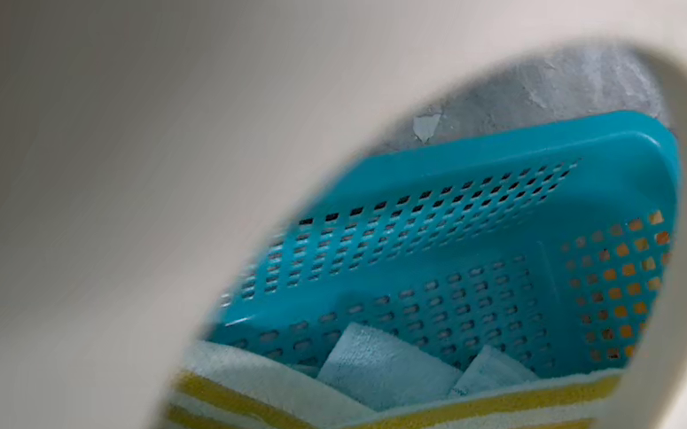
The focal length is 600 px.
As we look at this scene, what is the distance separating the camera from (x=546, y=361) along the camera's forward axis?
1.151 ft

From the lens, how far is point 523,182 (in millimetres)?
287

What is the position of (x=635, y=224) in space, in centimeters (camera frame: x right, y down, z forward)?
(15.9, 0.6, 29.9)

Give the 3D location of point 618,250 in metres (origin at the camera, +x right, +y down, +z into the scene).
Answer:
(0.155, 0.020, 0.312)

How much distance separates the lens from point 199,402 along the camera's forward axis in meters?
0.294

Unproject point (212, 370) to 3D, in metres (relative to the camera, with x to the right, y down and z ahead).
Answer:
(-0.055, 0.066, 0.296)

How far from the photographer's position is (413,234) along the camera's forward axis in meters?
0.307

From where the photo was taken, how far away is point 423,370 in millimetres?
302

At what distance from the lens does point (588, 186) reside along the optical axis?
305mm

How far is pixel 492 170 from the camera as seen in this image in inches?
10.19

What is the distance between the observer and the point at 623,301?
31.4cm

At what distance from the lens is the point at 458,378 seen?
306 mm
